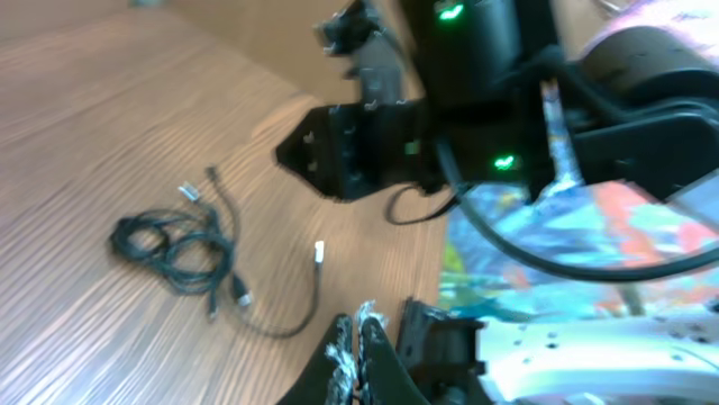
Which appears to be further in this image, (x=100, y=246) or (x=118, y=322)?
(x=100, y=246)

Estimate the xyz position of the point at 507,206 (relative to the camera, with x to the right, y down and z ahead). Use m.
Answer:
(0.368, 0.008, 0.915)

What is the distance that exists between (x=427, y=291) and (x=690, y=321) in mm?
369

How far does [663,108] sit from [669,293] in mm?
1071

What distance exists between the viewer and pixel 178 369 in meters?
0.389

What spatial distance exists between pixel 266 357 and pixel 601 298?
3.231 ft

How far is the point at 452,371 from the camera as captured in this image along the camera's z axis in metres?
0.346

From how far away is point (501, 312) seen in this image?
1159mm

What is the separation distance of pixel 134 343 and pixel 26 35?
55.2cm

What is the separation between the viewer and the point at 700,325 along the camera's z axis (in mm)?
288

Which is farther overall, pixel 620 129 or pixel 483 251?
pixel 483 251

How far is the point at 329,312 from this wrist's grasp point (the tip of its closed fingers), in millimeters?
439

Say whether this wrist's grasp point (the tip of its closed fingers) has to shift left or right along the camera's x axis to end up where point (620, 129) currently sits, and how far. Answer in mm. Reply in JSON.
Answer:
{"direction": "right", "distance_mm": 117}

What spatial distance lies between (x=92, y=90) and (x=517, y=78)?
2.142ft

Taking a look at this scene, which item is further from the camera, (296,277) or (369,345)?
(296,277)

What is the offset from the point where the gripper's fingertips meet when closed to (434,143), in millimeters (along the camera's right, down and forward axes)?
(44, -69, 120)

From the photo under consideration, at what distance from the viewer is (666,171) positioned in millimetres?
172

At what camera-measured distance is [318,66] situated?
0.817 meters

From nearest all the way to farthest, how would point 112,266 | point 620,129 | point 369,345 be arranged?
point 369,345 → point 620,129 → point 112,266

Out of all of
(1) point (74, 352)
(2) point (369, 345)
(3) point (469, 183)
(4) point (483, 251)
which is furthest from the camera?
(4) point (483, 251)

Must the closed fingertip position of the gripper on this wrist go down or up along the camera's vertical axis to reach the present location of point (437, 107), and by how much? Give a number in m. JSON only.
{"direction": "up", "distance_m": 0.088}

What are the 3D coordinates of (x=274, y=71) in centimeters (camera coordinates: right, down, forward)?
(-20.0, -30.7, 85.0)

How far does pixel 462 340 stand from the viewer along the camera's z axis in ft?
1.212

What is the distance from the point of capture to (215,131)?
2.103ft

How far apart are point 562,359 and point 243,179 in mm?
497

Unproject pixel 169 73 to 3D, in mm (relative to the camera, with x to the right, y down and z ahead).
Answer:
(-360, -243, 682)

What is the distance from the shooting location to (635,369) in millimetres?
287
